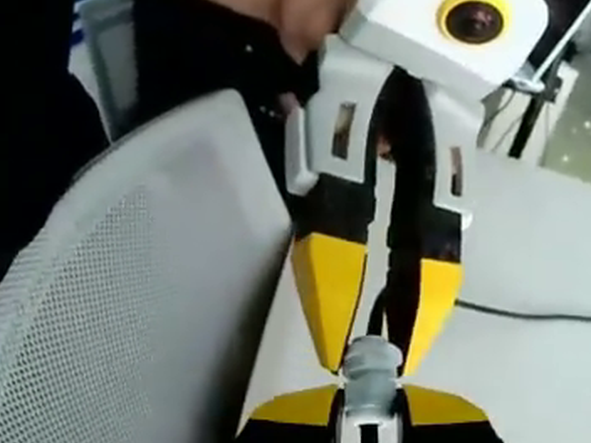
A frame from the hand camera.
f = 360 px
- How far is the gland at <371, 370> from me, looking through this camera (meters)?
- approx. 0.111 m
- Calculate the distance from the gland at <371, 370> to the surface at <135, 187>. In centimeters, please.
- approx. 21.3 cm
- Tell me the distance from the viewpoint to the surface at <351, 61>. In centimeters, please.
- approx. 13.4 cm
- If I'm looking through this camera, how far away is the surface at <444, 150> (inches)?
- approx. 5.5 in
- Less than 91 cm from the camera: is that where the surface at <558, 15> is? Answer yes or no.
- yes
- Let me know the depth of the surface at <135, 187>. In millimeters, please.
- approx. 247 mm
